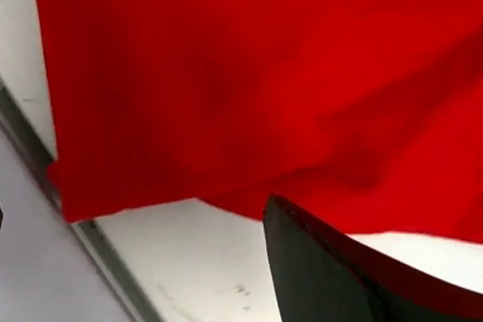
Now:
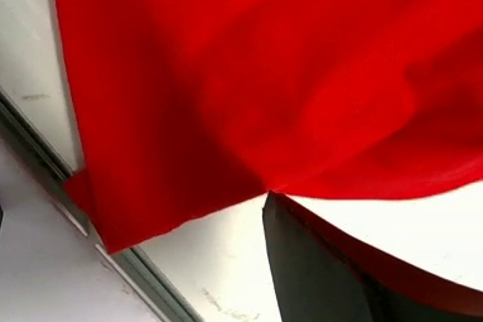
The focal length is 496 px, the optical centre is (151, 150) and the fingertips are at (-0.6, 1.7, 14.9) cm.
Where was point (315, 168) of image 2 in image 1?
[243, 180]
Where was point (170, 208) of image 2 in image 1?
[127, 192]
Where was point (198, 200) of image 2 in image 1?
[150, 189]
